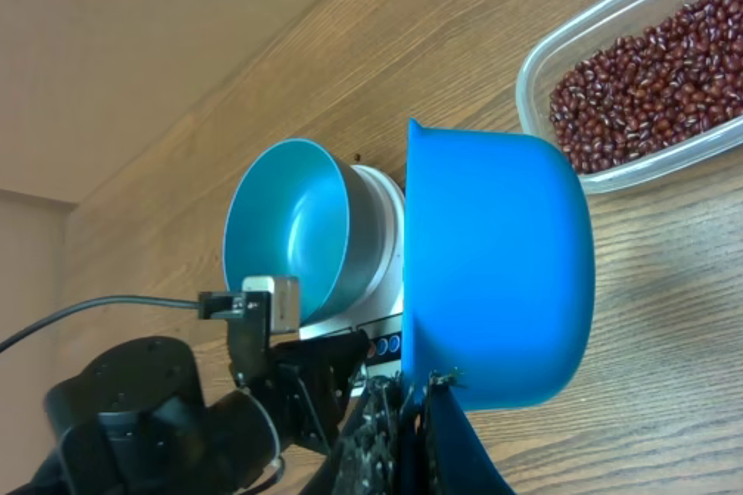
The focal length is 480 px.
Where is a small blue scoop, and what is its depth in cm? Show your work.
Position in the image: (499, 224)
Edges: (404, 264), (593, 268)
Apparent size = √((593 − 404)² + (268 − 264)²) = 189 px
Real size ≈ 4.1 cm
Distance from the camera = focal length × real size / apparent size = 480 × 4.1 / 189 = 10.4 cm
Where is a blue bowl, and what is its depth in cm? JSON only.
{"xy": [304, 230], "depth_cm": 48.0}
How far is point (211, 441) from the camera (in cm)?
28.7
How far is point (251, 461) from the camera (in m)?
0.30
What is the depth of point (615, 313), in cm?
33.4
